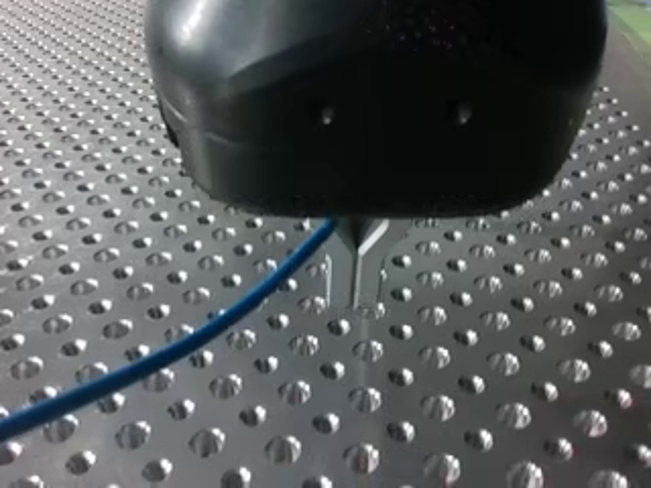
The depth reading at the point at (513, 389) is 0.18m.
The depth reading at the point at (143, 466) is 0.15m.
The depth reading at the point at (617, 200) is 0.27m.
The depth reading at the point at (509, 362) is 0.19m.
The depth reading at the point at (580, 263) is 0.23m.
